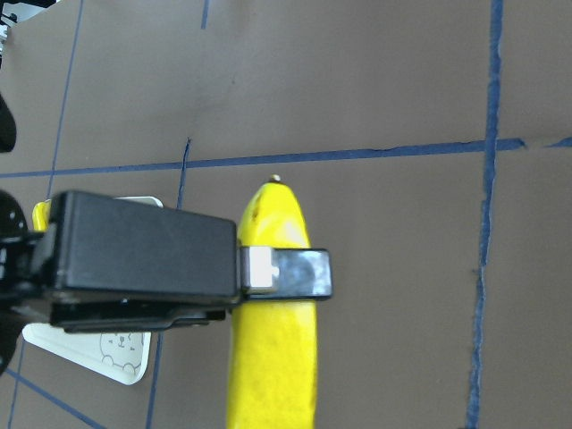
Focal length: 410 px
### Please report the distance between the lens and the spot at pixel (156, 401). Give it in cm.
55.2 centimetres

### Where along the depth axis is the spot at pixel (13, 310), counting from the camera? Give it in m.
0.152 metres

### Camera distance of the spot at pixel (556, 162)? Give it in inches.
12.8 inches

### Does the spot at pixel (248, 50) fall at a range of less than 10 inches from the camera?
No

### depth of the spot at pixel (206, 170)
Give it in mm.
562 millimetres

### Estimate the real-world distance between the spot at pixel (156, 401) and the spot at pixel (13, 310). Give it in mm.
461 millimetres

